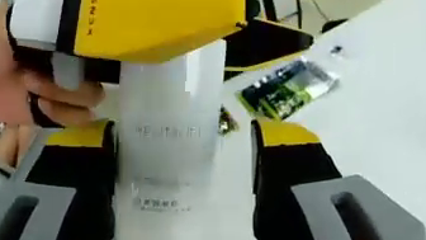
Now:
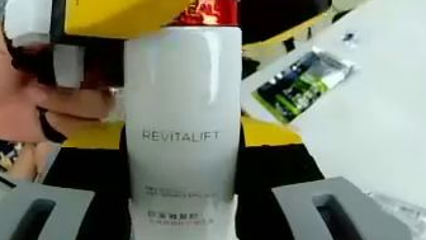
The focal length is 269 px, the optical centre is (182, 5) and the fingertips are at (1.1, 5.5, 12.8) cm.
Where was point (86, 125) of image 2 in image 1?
[75, 115]
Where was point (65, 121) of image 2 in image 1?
[55, 108]
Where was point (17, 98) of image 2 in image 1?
[9, 83]
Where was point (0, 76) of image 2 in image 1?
out of view
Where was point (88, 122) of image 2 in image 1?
[77, 111]
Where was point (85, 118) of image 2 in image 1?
[75, 106]
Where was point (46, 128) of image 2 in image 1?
[36, 114]
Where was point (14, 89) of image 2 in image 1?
[7, 75]
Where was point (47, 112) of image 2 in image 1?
[39, 98]
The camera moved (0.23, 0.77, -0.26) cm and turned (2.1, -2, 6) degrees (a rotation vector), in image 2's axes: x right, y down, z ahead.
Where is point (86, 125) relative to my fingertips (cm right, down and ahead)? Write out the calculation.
Same point in image 1: (75, 115)
Lens distortion: too large to triangulate
Depth ≈ 15.0 cm
Right of the camera ≈ -6.1 cm
Down from the camera ≈ 7.6 cm
Offset = (right, down, depth) - fingertips = (-6.1, 7.6, 15.0) - (1.1, 5.5, 12.8) = (-7.2, 2.1, 2.2) cm
Is that point where the fingertips would close? no
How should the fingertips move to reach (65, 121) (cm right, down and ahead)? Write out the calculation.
Same point in image 1: (55, 108)
Lens distortion: too large to triangulate
Depth ≈ 14.9 cm
Right of the camera ≈ -7.5 cm
Down from the camera ≈ 7.4 cm
Offset = (right, down, depth) - fingertips = (-7.5, 7.4, 14.9) - (1.1, 5.5, 12.8) = (-8.6, 1.9, 2.1) cm
Is that point where the fingertips would close? no
